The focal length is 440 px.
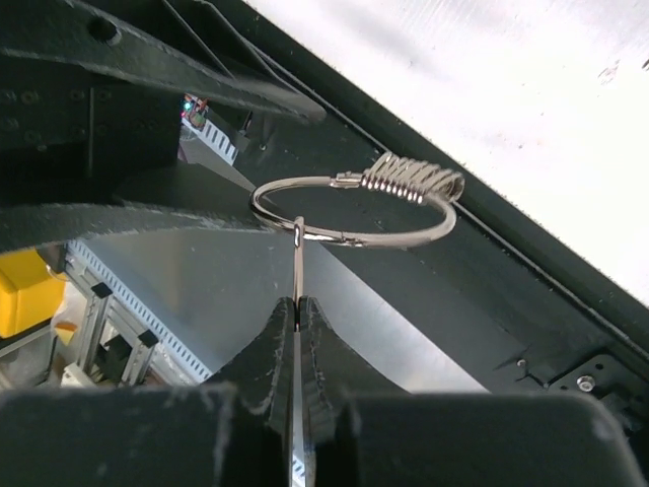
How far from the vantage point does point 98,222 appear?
0.581ft

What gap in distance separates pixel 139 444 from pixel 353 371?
5.6 cm

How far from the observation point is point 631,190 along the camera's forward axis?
0.344 m

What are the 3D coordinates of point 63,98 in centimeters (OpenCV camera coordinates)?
(-10.2, -5.6, 16.5)

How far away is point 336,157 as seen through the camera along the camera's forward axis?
45.3 centimetres

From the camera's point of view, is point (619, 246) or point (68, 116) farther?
point (619, 246)

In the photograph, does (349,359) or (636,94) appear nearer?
(349,359)

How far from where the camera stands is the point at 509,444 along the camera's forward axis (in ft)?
0.101

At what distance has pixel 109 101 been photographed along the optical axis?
0.179 m

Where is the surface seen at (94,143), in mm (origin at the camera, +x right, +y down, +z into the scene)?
(-99, -43, 184)

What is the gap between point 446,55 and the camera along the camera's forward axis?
0.369m

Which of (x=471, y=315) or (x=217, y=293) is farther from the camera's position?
(x=217, y=293)

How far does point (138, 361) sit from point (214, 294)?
0.877 ft

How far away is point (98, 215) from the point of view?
175 mm

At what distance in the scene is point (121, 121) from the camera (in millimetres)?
188

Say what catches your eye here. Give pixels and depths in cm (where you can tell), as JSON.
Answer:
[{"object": "keyring", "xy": [359, 207]}, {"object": "yellow box", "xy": [24, 293], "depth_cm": 192.6}]

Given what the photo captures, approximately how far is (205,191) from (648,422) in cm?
42.5

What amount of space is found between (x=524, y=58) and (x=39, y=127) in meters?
0.335
